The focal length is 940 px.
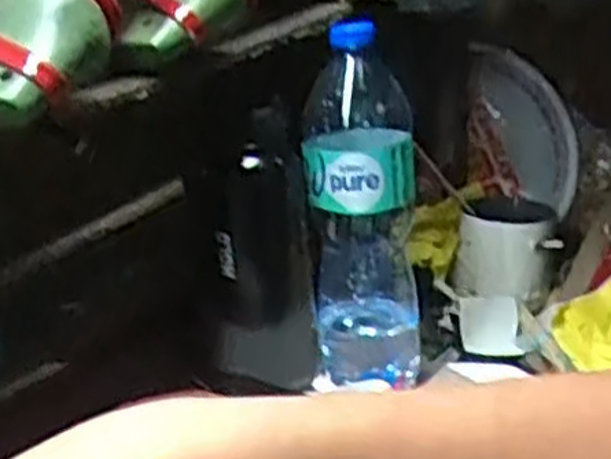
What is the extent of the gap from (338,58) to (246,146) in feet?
0.30

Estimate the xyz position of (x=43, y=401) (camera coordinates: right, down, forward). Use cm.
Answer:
(-19.4, 12.7, 68.2)

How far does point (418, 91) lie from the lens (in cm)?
89.3

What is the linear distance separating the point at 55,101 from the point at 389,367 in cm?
38.1

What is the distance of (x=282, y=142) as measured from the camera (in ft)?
2.22

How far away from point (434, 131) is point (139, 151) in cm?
36.1

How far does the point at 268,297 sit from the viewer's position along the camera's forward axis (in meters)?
0.69

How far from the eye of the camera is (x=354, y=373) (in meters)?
0.72

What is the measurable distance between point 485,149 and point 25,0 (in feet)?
1.95

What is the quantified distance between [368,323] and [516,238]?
19.8cm

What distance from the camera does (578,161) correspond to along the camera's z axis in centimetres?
91.8

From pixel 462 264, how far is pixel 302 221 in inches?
9.55

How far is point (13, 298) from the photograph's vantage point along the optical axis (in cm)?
69.1

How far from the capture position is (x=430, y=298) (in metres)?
0.91

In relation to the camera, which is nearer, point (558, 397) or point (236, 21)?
point (558, 397)

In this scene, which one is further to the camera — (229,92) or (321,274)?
(321,274)

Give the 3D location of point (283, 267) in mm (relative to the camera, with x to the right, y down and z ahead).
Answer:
(-16, 28, 699)

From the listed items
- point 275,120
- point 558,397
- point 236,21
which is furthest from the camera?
point 275,120

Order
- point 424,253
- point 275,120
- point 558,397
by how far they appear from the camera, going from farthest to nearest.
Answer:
1. point 424,253
2. point 275,120
3. point 558,397

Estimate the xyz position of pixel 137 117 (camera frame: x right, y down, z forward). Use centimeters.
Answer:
(-11.5, -7.7, 64.2)

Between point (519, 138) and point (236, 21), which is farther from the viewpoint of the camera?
point (519, 138)

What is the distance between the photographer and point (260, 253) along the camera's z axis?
696 millimetres

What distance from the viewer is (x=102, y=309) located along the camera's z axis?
68.1 cm
